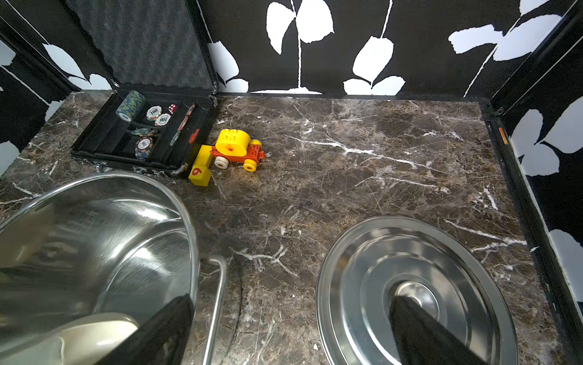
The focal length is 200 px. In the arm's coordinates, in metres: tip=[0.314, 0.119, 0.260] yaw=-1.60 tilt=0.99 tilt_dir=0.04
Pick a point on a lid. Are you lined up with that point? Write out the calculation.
Lid: pixel (391, 256)
Going straight down, the gripper lands at: (308, 310)
Error right in the image ≈ 0.135 m
Error up in the image ≈ 0.070 m
Image right, in the arm's axes = (cos(yaw), sin(yaw)) = (cos(-1.60), sin(-1.60)) = (-0.029, -1.000)
Image up, in the arm's axes = (-sin(yaw), cos(yaw)) = (1.000, -0.029)
Move = error right * image right + error up * image up = 0.135 * (-0.029, -1.000) + 0.070 * (1.000, -0.029) = (0.066, -0.137) m
Goal = tip + move = (0.314, 0.119) + (0.066, -0.137) = (0.380, -0.018) m
Length of the move = sqrt(0.066^2 + (-0.137)^2) = 0.152 m
Lined up (within 0.02 m)? 0.152 >= 0.02, so no
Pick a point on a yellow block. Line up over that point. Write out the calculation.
Yellow block: pixel (233, 140)
Going straight down, the gripper lands at: (308, 310)
Error right in the image ≈ -0.127 m
Error up in the image ≈ 0.262 m
Image right, in the arm's axes = (cos(yaw), sin(yaw)) = (cos(-1.60), sin(-1.60)) = (-0.029, -1.000)
Image up, in the arm's axes = (-sin(yaw), cos(yaw)) = (1.000, -0.029)
Move = error right * image right + error up * image up = -0.127 * (-0.029, -1.000) + 0.262 * (1.000, -0.029) = (0.266, 0.119) m
Goal = tip + move = (0.314, 0.119) + (0.266, 0.119) = (0.580, 0.238) m
Length of the move = sqrt(0.266^2 + 0.119^2) = 0.291 m
Lined up to begin with (within 0.02 m)? 0.291 >= 0.02, so no
